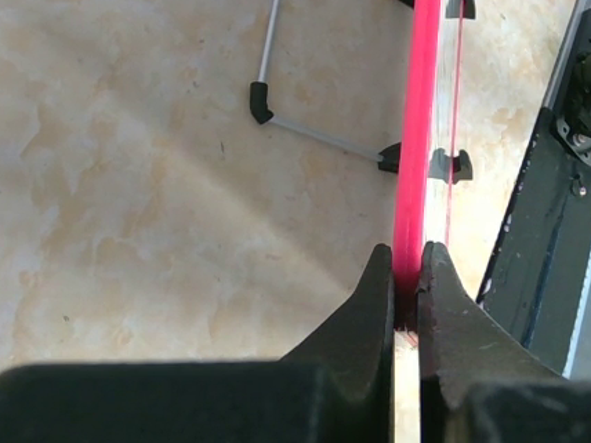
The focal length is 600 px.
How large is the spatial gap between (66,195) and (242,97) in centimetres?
11.6

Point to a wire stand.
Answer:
(271, 28)

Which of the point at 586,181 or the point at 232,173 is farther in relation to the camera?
the point at 586,181

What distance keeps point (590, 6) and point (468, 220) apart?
0.371m

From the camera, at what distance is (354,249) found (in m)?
0.404

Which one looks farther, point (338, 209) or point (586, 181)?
point (586, 181)

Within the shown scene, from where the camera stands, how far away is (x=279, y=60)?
1.290 feet

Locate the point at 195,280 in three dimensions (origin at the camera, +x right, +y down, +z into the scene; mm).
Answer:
(-52, 32, 343)

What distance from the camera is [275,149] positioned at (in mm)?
382

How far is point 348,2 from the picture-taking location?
1.422 feet

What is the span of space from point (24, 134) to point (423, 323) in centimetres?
26.7

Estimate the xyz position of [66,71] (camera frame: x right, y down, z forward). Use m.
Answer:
(-0.113, -0.077, 0.322)

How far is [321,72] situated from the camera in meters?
0.410

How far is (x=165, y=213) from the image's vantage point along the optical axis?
33.9 cm

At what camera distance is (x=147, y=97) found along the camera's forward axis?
34.2cm

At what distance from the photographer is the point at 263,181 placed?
37.4cm

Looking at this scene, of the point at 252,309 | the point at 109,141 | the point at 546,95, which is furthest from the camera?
the point at 546,95

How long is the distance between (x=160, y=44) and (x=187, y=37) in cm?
1.7
